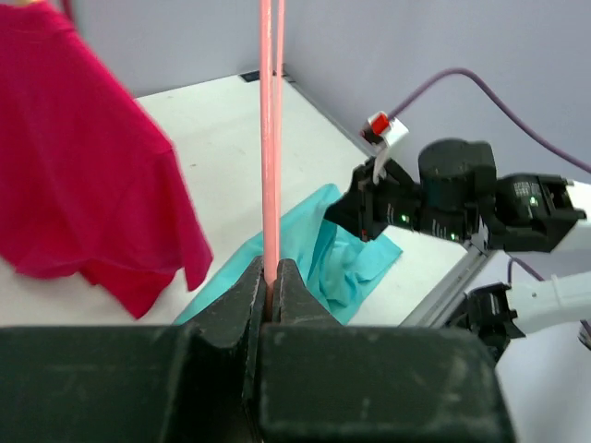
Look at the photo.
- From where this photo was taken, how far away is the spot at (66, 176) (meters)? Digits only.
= 0.370
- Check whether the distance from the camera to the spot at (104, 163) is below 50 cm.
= Yes.
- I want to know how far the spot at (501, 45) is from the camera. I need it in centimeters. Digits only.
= 66.0
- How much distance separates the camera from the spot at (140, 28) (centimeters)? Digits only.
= 67.7
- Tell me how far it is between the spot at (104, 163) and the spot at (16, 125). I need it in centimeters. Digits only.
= 10.7
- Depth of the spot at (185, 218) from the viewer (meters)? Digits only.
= 0.370
